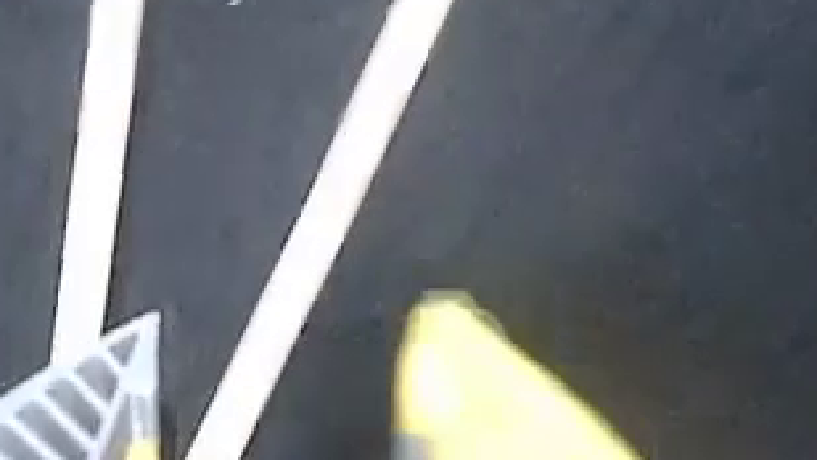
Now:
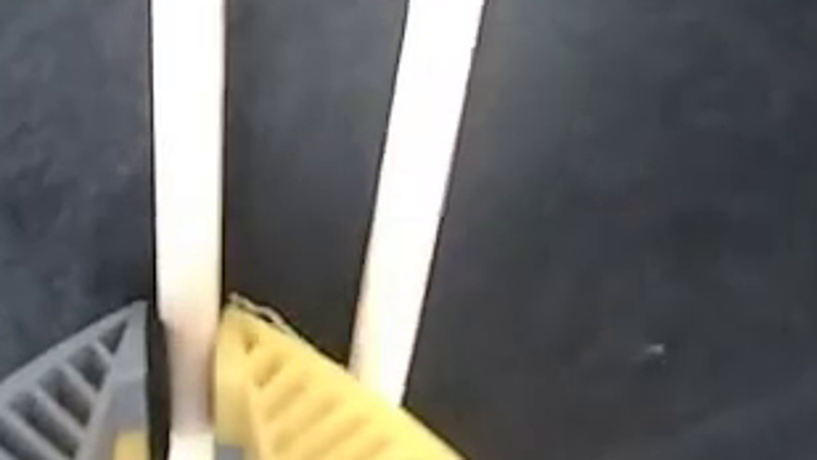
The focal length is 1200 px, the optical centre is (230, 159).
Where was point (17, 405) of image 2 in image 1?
on the gripper
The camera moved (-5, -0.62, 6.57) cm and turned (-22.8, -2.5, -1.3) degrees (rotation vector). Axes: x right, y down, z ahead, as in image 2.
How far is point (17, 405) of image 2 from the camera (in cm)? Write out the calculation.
Match in image 1: it moves with the camera, so can't triangulate
Estimated depth ~ 10.8 cm
